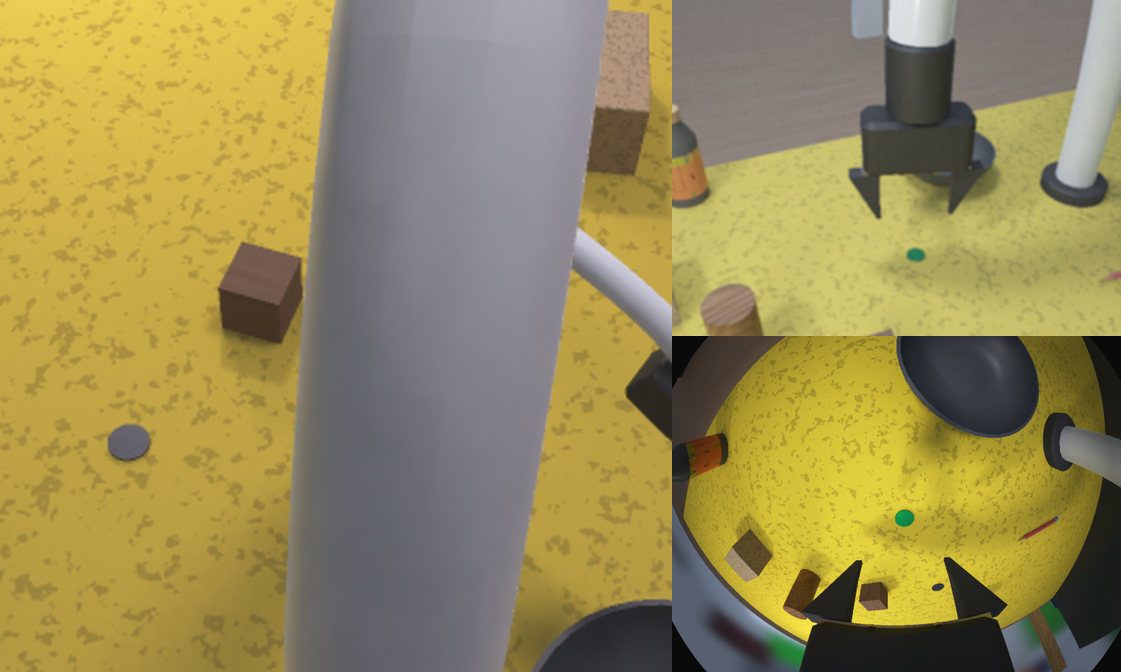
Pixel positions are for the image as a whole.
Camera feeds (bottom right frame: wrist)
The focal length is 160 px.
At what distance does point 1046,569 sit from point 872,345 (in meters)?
0.601

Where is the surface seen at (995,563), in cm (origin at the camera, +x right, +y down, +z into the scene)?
(18.0, 10.8, 23.5)

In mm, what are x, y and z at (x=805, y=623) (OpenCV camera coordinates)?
(-316, 412, 371)

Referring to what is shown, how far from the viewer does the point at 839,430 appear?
142mm

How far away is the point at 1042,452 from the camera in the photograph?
0.485ft

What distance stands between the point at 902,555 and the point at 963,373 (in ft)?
0.778

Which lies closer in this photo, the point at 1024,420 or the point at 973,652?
the point at 973,652

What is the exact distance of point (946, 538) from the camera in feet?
0.667

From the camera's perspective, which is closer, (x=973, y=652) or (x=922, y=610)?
(x=973, y=652)

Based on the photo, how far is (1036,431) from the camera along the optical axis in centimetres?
13.6

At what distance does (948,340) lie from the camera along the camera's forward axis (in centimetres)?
9.2

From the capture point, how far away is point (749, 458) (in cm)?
14.5

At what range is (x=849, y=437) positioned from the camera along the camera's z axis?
14.6 centimetres

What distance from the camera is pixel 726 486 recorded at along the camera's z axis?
158mm

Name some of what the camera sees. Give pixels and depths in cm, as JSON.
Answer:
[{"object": "coin", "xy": [904, 518], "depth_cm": 18.5}, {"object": "box", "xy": [748, 556], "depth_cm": 16.9}, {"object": "bowl", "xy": [971, 378], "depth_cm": 11.4}, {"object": "cube", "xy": [873, 597], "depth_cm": 21.5}, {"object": "pencil", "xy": [1039, 529], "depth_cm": 20.0}, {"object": "cylinder", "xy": [801, 594], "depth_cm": 18.7}]

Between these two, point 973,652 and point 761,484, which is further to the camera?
point 761,484

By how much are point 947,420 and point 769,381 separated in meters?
0.211

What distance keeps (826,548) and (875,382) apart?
8.52 inches
